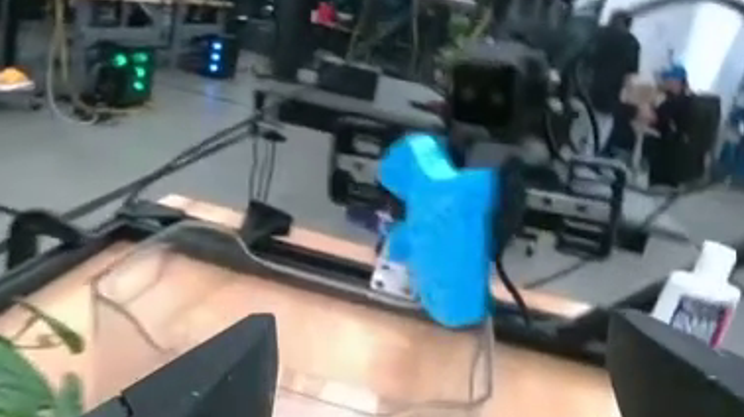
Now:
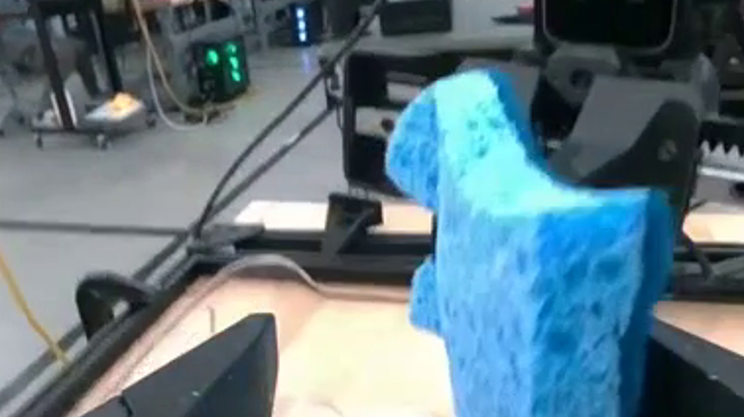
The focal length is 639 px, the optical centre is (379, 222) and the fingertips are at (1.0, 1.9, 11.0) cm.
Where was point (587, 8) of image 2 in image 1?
[471, 106]
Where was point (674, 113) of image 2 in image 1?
[512, 161]
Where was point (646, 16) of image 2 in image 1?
[500, 112]
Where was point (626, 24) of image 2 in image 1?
[490, 115]
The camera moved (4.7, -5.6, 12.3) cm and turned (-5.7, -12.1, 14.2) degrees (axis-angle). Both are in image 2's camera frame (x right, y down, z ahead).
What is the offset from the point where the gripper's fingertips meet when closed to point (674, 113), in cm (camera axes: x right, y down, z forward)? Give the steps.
Match in image 1: (512, 161)
Lens distortion: small
Without the rotation = (512, 161) rotated by (5.7, 12.1, -14.2) degrees = (634, 39)
Disparity in y = 39 − 113 = -74 px
Pixels from centre = 39 − 222 = -183 px
Depth = (focal length × move down − pixels from centre × move ahead) / disparity = (639 × (-5.6) − (-183) × 12.3) / (-74) = (-3578.4 − (-2250.9)) / (-74) = -1327.5 / (-74) = 17.9 cm
Right of the camera = (x − centre x) × depth / focal length = (674 − 379) × 17.9 / 639 = 8.3 cm
Down from the camera = (y − centre y) × depth / focal length = (113 − 222) × 17.9 / 639 = -3.1 cm
From the fingertips = (right, down, depth) − fingertips = (8.3, -3.1, 17.9) − (1.0, 1.9, 11.0) = (7.3, -5.0, 6.9) cm
Is that point where the fingertips would close? no
